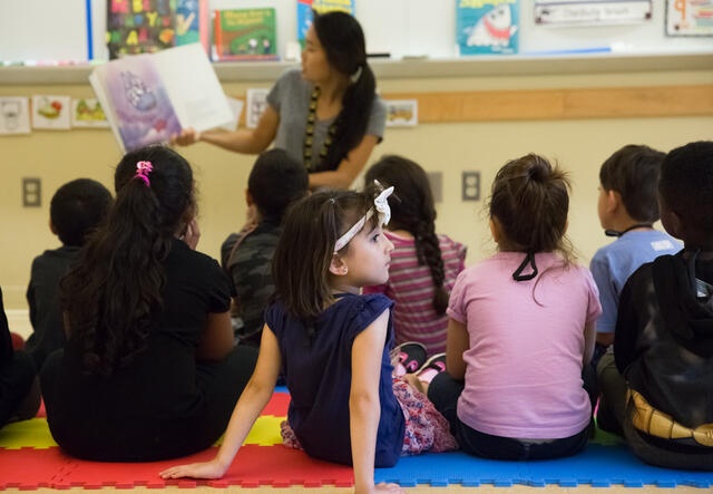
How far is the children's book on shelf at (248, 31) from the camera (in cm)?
387.1
